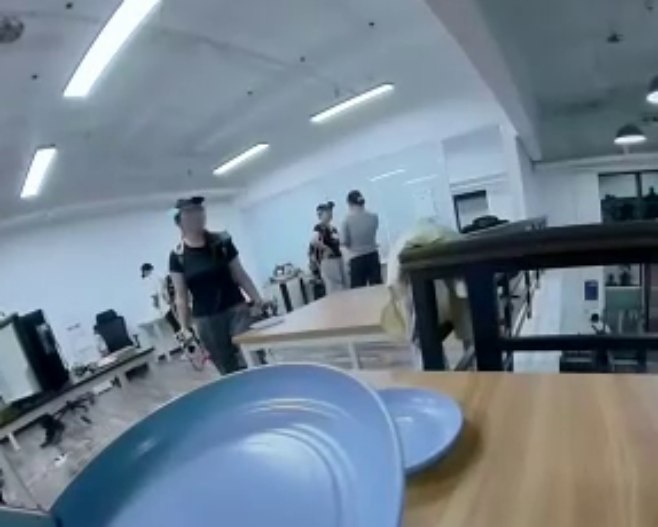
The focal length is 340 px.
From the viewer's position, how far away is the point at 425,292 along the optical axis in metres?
0.807

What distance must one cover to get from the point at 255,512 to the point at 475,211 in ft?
17.621

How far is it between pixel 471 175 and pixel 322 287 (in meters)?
2.772

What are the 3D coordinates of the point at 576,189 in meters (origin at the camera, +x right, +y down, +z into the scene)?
(4.169, -1.558, 5.350)

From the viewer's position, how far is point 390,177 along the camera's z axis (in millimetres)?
5505

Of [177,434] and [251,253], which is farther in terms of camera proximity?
[251,253]

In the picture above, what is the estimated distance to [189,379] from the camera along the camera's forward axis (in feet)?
13.408

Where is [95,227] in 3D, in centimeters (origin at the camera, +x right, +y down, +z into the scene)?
(-373.3, -76.4, 532.7)

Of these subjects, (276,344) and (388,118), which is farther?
(388,118)

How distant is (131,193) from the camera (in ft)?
18.655

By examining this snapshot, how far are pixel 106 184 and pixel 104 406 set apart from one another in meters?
3.499

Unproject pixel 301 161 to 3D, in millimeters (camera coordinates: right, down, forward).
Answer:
(-476, -1751, 6184)

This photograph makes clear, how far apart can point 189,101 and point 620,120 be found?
6513mm

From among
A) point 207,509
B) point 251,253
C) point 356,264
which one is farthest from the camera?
point 251,253

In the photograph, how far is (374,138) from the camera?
18.187 ft

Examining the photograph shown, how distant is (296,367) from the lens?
0.203 m

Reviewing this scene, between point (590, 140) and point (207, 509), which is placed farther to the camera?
point (590, 140)

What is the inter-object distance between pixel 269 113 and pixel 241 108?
476 mm

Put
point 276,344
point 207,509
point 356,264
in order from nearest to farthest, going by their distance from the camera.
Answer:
point 207,509
point 276,344
point 356,264

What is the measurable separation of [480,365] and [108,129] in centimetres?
579.3

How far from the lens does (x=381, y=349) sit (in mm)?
3280

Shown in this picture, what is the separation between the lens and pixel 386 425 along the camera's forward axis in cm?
13.1

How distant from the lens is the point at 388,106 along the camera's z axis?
5.281m
